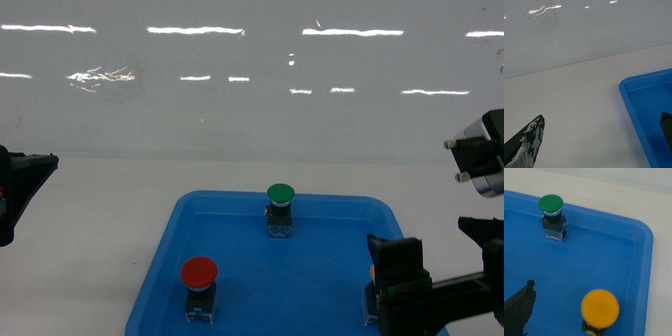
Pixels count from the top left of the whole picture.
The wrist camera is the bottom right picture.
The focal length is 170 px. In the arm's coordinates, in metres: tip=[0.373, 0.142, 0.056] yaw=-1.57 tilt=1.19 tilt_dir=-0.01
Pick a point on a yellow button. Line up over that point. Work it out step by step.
Yellow button: at (599, 311)
Where the gripper would land: (597, 327)
Gap right in the picture ~ 0.002 m
Gap up in the picture ~ 0.014 m
Picture right, in the arm's axes = (cos(yaw), sin(yaw)) = (cos(-1.57), sin(-1.57)) = (0.001, -1.000)
Picture up, in the arm's axes = (-sin(yaw), cos(yaw)) = (1.000, 0.001)
Move = gap right * picture right + gap up * picture up = 0.002 * (0.001, -1.000) + 0.014 * (1.000, 0.001) = (0.014, -0.002) m
Target = tip + move = (0.373, 0.142) + (0.014, -0.002) = (0.387, 0.140) m
Length of the move = sqrt(0.014**2 + (-0.002)**2) = 0.014 m
Lined up to begin with (within 0.02 m)? 0.014 < 0.02, so yes
